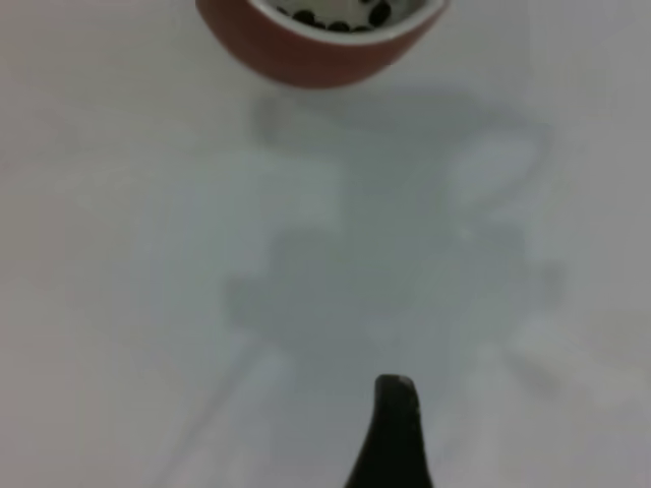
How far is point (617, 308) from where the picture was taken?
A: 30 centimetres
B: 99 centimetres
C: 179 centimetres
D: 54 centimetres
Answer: A
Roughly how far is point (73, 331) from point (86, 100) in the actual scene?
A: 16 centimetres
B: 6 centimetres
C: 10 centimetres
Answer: C
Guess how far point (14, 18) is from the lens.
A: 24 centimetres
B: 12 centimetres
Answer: A
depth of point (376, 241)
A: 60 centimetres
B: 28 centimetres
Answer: B
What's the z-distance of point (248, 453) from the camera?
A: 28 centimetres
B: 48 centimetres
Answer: A
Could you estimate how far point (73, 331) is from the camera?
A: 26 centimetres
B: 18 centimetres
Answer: A
